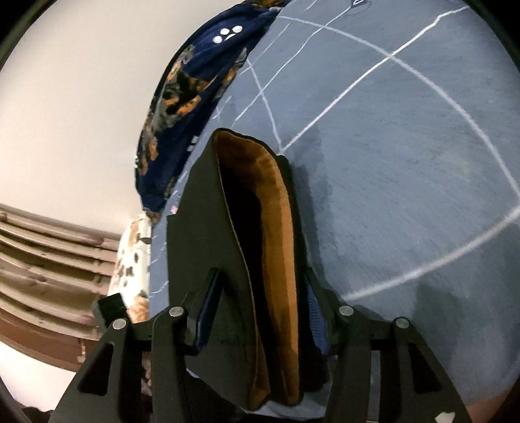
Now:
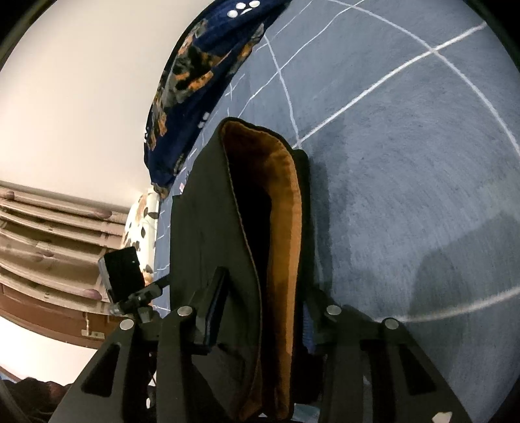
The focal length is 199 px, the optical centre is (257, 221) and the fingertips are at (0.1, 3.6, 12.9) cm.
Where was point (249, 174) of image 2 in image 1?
[239, 179]
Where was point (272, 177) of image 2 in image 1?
[259, 179]
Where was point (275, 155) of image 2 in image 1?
[260, 160]
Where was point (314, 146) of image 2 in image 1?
[295, 152]
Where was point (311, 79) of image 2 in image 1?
[290, 95]
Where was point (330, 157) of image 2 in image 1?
[308, 159]
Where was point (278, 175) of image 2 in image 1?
[264, 177]
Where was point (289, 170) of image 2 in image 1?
[273, 170]
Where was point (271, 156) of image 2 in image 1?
[257, 162]
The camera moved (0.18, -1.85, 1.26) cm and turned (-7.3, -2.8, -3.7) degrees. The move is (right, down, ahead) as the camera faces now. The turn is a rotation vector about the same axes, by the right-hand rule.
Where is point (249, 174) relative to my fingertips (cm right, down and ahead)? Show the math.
In image 1: (239, 179)
Lens distortion: small
With the camera's turn undone = (239, 179) rotated by (7.3, 2.8, 3.7) degrees = (252, 151)
Shift in y = 151 − 174 = -23 px
Pixels from centre = 151 − 221 = -70 px
Depth = (focal length × move down − pixels from centre × move ahead) ÷ shift = (199 × (-1.85) − (-70) × 1.26) ÷ (-23) = (-368.15 − (-88.2)) ÷ (-23) = -279.95 ÷ (-23) = 12.2 cm
Right of the camera = (x − centre x) × depth ÷ focal length = (249 − 257) × 12.2 ÷ 199 = -0.5 cm
Down from the camera = (y − centre y) × depth ÷ focal length = (174 − 221) × 12.2 ÷ 199 = -2.9 cm
Offset = (right, down, depth) − fingertips = (-0.5, -2.9, 12.2) − (0.1, 3.6, 12.9) = (-0.6, -6.5, -0.7) cm
Between the fingers? no
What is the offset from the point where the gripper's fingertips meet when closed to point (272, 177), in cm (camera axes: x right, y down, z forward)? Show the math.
In image 1: (259, 179)
Lens distortion: small
With the camera's turn undone = (259, 179) rotated by (7.3, 2.8, 3.7) degrees = (273, 152)
Shift in y = 152 − 177 = -25 px
Pixels from centre = 152 − 221 = -69 px
Depth = (focal length × move down − pixels from centre × move ahead) ÷ shift = (199 × (-1.85) − (-69) × 1.26) ÷ (-25) = (-368.15 − (-86.94)) ÷ (-25) = -281.21 ÷ (-25) = 11.2 cm
Right of the camera = (x − centre x) × depth ÷ focal length = (272 − 257) × 11.2 ÷ 199 = 0.8 cm
Down from the camera = (y − centre y) × depth ÷ focal length = (177 − 221) × 11.2 ÷ 199 = -2.5 cm
Offset = (right, down, depth) − fingertips = (0.8, -2.5, 11.2) − (0.1, 3.6, 12.9) = (0.7, -6.1, -1.7) cm
Between the fingers? no
